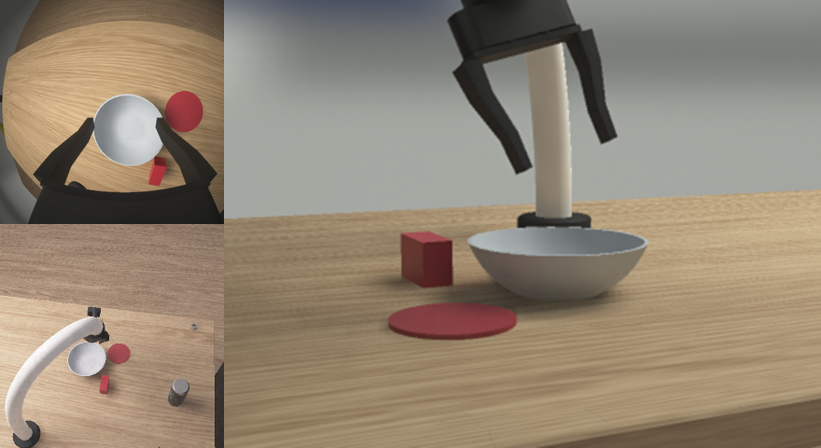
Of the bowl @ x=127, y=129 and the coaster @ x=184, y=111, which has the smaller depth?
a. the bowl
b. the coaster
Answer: b. the coaster
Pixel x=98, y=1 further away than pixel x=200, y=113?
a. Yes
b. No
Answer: a. Yes
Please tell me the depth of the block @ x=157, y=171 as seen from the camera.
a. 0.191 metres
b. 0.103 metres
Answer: a. 0.191 metres
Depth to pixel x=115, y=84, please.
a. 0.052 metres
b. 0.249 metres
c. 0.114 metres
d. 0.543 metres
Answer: b. 0.249 metres
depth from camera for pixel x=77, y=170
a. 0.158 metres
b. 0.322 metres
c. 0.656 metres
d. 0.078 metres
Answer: b. 0.322 metres
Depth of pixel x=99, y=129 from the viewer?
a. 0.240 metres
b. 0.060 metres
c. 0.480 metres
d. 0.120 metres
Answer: a. 0.240 metres
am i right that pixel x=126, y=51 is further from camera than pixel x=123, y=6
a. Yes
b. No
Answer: b. No
